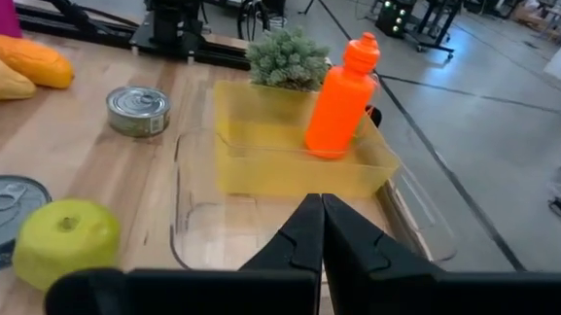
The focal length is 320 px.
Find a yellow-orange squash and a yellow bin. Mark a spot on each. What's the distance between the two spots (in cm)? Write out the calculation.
Yellow-orange squash: pixel (34, 59), depth ≈ 44.5 cm
Yellow bin: pixel (265, 164), depth ≈ 38.2 cm
Gap across the image ≈ 36.6 cm
Depth gap = 44.5 - 38.2 = 6.3 cm
Straight-line distance = sqrt(gap across the image^2 + depth gap^2) = sqrt(36.6^2 + 6.3^2) = 37.1 cm
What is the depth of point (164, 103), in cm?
46.8
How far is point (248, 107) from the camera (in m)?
0.534
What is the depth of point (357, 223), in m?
0.080
